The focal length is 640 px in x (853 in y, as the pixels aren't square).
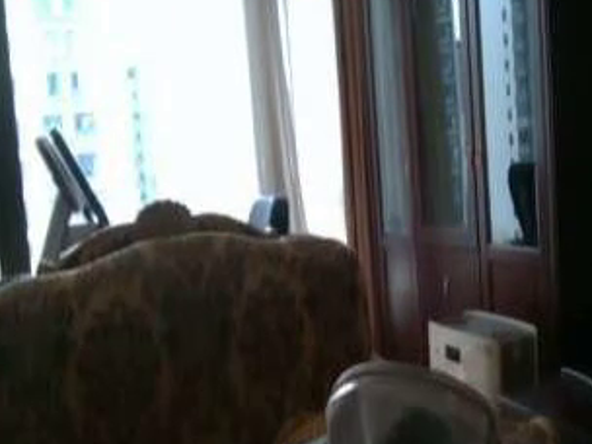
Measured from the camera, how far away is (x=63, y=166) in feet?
7.809

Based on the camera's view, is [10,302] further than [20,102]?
No

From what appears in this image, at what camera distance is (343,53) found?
3.679 meters

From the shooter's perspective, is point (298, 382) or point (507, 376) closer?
point (298, 382)

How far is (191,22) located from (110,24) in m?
0.420

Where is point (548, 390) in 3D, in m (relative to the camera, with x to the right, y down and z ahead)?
(0.826, 0.412, 1.976)

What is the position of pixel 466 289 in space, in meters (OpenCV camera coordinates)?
(0.787, 0.230, 2.835)

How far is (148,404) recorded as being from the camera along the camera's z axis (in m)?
1.525

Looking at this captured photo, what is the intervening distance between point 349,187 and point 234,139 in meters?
0.697

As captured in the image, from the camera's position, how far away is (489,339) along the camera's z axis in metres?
2.167

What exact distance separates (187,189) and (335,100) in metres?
0.924

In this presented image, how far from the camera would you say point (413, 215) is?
323.9cm

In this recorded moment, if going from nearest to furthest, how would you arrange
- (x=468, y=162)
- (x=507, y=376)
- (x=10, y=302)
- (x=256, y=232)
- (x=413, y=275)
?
(x=10, y=302)
(x=256, y=232)
(x=507, y=376)
(x=468, y=162)
(x=413, y=275)

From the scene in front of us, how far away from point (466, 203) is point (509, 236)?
292 millimetres

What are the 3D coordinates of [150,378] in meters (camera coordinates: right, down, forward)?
(-0.339, 0.280, 1.537)

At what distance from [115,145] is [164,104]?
0.302 meters

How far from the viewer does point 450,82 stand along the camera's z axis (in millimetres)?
2864

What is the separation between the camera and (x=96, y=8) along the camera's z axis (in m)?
3.409

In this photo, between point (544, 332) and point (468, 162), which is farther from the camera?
point (468, 162)

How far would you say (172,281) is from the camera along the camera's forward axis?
1.608 metres

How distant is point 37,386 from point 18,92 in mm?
2122

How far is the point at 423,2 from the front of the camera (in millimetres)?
3044

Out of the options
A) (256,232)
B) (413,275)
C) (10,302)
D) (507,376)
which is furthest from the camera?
(413,275)
